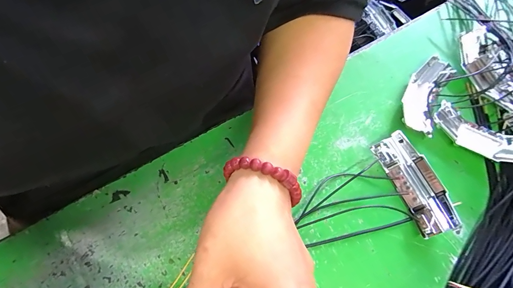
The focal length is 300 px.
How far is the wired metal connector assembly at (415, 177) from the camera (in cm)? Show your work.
Edges: (394, 131), (454, 230)
True size ≈ 11.1 cm
Size in the image = √((454 - 394)² + (230 - 131)²) = 116 px
Distance from the camera = focal length × true size / size in the image = 300 × 11.1 / 116 = 28.7 cm
